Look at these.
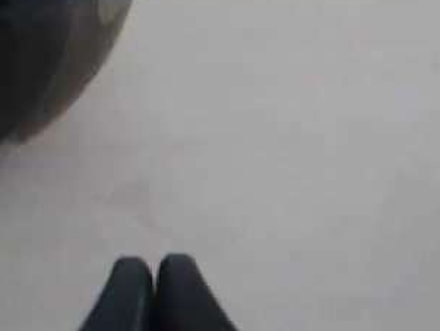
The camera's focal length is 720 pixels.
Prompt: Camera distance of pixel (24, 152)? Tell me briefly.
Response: Estimated at 46.5 centimetres.

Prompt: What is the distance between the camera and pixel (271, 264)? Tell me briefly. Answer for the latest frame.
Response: I'd say 38.5 centimetres.

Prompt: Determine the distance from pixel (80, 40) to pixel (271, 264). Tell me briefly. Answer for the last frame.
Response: Around 16.0 centimetres, point to point.

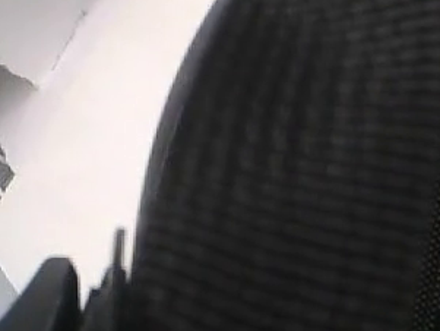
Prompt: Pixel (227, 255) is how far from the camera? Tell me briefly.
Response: About 8.2 centimetres.

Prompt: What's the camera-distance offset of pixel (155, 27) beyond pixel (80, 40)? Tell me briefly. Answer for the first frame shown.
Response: 22.1 centimetres.

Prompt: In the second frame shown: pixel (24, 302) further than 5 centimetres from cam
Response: yes

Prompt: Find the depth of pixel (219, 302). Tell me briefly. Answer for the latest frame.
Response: 8.1 centimetres from the camera.

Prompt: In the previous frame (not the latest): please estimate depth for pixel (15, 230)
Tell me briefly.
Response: The camera is 40.5 centimetres from pixel (15, 230).

